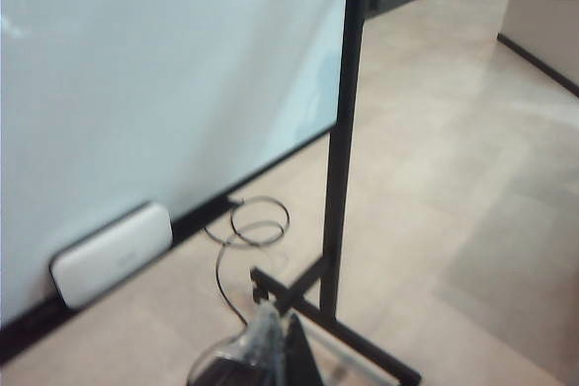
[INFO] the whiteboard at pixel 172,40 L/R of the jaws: Left
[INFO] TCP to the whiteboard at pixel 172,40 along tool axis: 414 millimetres
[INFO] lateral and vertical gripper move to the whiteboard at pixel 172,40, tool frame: Left: 159 millimetres, then down: 52 millimetres
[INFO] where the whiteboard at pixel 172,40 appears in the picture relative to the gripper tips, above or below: Above
